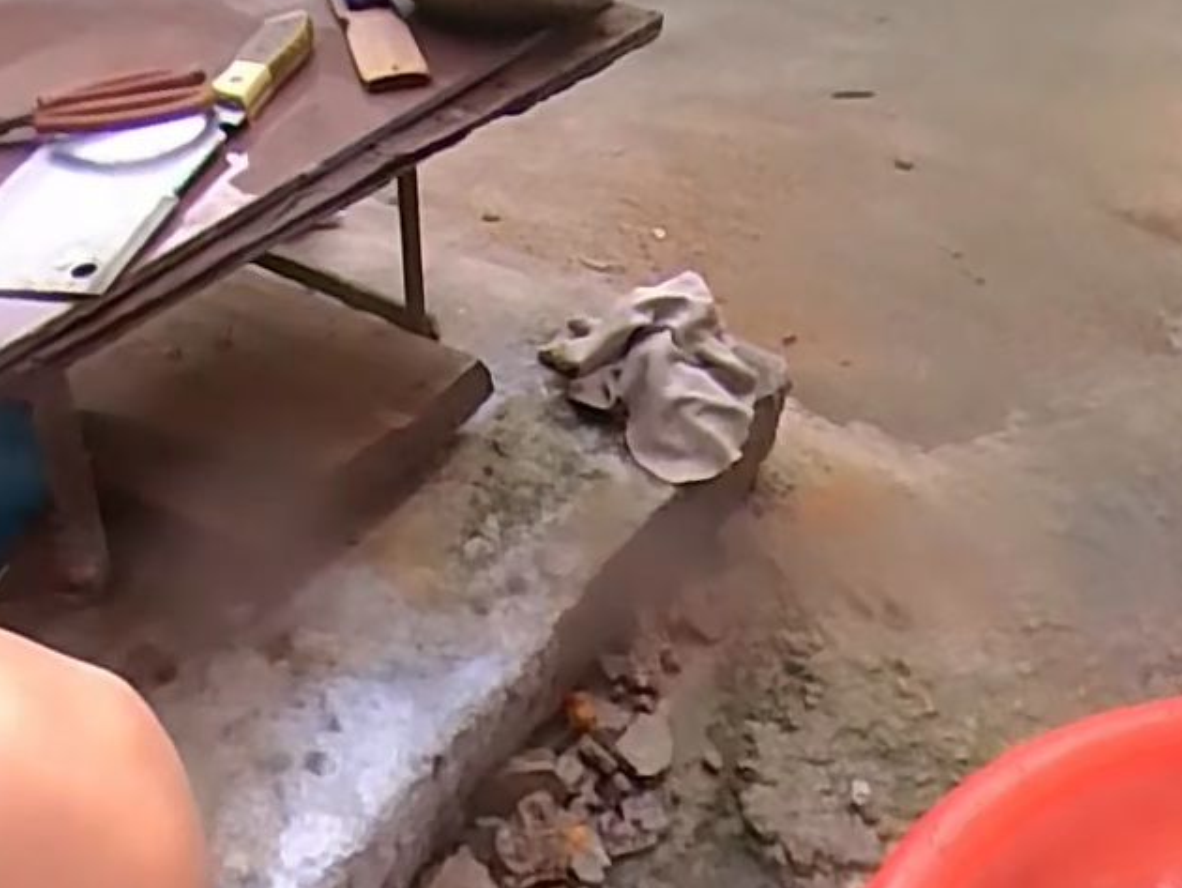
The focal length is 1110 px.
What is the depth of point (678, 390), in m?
0.821
